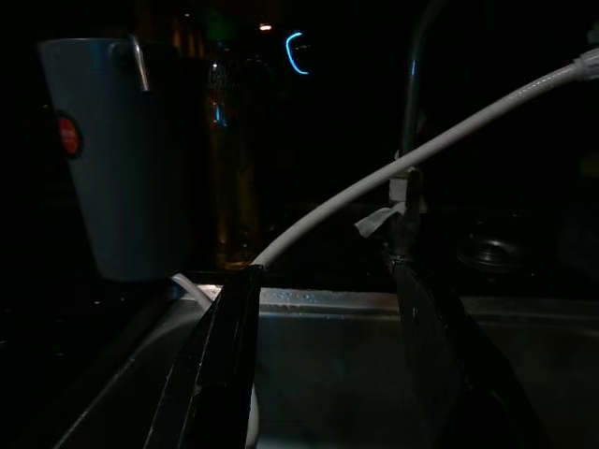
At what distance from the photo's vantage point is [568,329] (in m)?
0.367

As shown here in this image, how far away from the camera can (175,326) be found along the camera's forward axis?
0.410 m

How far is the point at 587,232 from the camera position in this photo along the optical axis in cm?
43.4

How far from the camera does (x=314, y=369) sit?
0.398 meters

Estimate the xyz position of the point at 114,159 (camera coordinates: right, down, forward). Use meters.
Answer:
(-0.188, -0.063, 0.374)

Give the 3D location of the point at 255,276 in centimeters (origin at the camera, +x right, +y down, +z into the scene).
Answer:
(-1.2, 1.4, 9.7)

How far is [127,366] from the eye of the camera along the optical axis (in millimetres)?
351

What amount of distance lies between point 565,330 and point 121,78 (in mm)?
495

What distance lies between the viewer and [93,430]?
29.9cm

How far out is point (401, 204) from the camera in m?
0.436

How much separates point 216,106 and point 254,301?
0.359m

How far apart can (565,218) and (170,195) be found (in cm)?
46.6

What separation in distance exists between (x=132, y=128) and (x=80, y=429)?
267mm

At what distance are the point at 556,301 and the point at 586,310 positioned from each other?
26 millimetres

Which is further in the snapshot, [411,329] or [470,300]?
[470,300]

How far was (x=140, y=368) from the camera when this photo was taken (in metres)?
0.360

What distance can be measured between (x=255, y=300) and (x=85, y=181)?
1.212 feet

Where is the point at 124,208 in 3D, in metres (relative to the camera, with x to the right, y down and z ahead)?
(-0.185, -0.015, 0.390)

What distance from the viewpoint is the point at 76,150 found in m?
0.374

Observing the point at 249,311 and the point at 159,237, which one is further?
the point at 159,237
